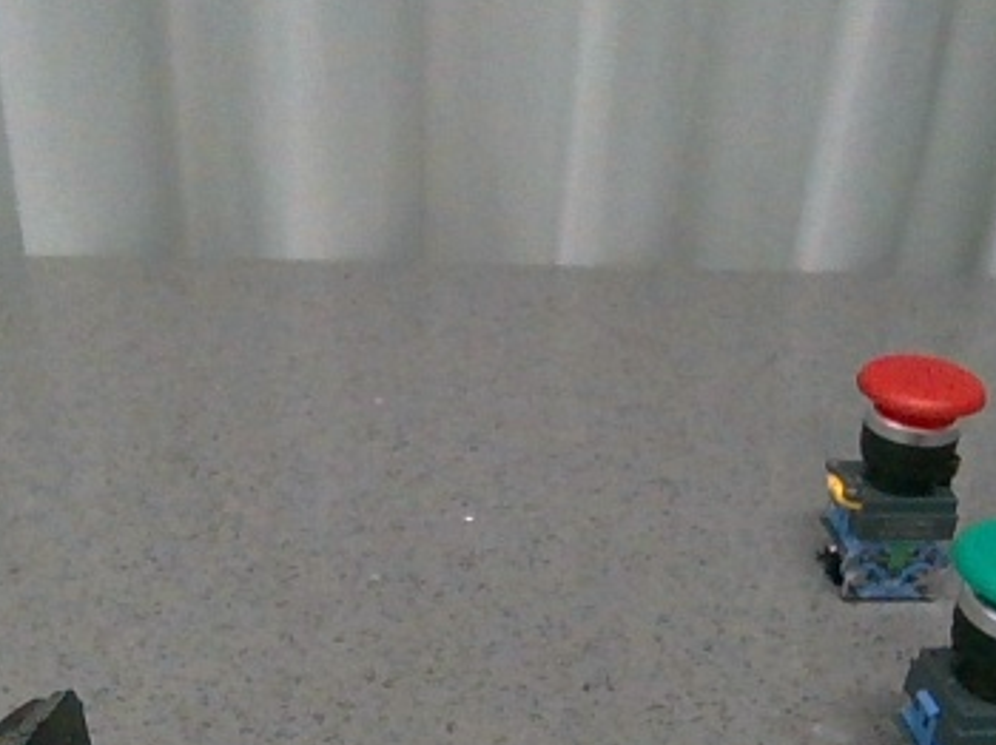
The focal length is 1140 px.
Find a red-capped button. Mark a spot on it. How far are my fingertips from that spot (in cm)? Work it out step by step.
Where the fingertips would meet: at (549, 687), depth ~ 10.2 cm
Red-capped button: at (920, 390), depth ~ 34.3 cm
Forward = object depth - fingertip depth = 34.3 - 10.2 = 24.1 cm
Right of the fingertips ~ 13.7 cm
Down from the fingertips ~ -4.6 cm
Total distance = sqrt(forward**2 + right**2 + down**2) = sqrt(24.1**2 + 13.7**2 + (-4.6)**2) = 28.1 cm
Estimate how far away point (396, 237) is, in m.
0.661
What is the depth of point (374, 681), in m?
0.333
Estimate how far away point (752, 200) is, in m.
0.653
